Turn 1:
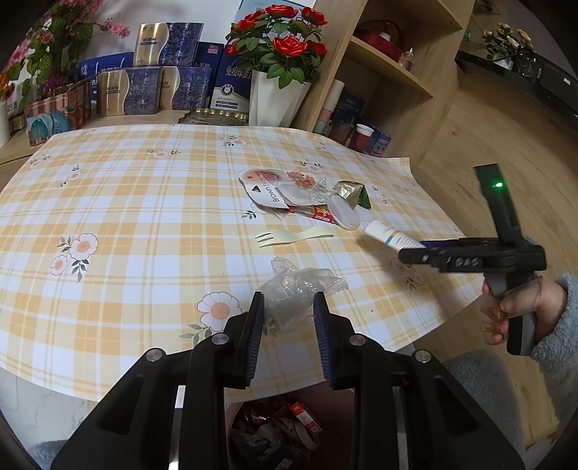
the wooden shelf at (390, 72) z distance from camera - 57.7 centimetres.
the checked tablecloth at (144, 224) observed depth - 22.0 centimetres.
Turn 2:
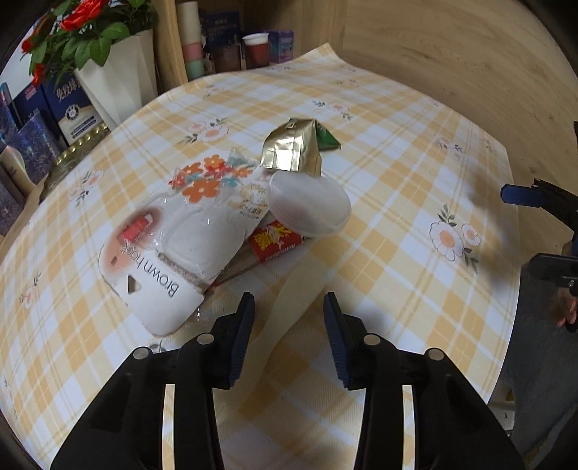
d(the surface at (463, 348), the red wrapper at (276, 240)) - 16.0 centimetres.
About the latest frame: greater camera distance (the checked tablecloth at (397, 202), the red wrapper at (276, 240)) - The checked tablecloth.
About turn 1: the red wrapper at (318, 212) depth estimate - 32.6 centimetres.
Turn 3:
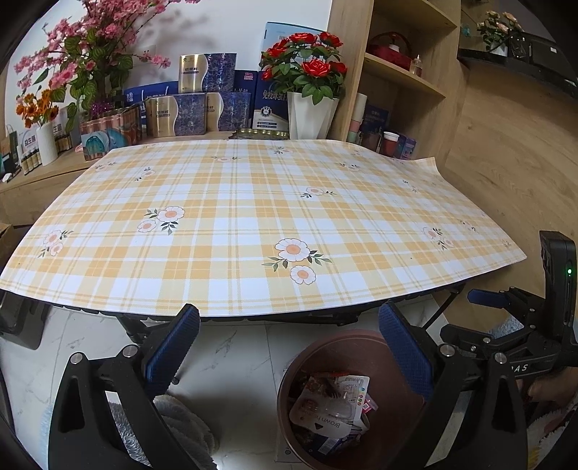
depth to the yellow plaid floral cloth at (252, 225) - 28.3 centimetres.
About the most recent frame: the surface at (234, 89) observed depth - 71.9 centimetres.
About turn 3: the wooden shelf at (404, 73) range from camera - 52.4 centimetres.
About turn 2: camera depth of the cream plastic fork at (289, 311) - 12.9 centimetres.
